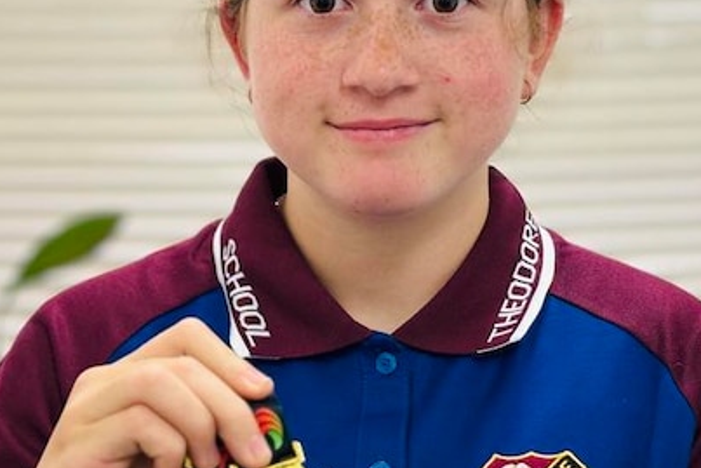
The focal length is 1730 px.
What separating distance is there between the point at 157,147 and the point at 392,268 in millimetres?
2150

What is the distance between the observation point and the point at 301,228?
1.06 meters

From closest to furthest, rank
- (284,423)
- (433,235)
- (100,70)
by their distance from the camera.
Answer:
(284,423), (433,235), (100,70)

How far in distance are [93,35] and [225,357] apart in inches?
92.2

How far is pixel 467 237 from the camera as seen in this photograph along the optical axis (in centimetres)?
106

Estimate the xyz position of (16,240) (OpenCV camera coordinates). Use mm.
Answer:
(-607, 13, 3129)

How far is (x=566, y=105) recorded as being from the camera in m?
3.19

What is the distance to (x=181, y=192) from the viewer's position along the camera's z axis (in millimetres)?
3150

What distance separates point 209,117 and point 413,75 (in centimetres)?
224

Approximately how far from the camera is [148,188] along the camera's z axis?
3144mm

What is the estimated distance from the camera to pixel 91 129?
3.13m

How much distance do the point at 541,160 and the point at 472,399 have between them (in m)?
2.24

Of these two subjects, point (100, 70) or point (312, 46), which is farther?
point (100, 70)

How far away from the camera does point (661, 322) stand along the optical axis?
1.02 metres

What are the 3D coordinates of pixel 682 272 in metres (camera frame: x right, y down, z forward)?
(0.62, 0.07, 3.26)

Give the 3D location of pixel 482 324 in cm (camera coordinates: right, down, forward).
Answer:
(8, 5, 101)

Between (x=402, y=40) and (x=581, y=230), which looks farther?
(x=581, y=230)

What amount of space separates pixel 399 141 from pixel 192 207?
88.2 inches

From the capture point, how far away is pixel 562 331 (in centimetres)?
102

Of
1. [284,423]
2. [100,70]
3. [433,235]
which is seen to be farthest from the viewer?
[100,70]

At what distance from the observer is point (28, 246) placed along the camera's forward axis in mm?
3134

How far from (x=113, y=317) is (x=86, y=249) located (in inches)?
68.5

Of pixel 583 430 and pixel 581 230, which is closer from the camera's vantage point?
pixel 583 430
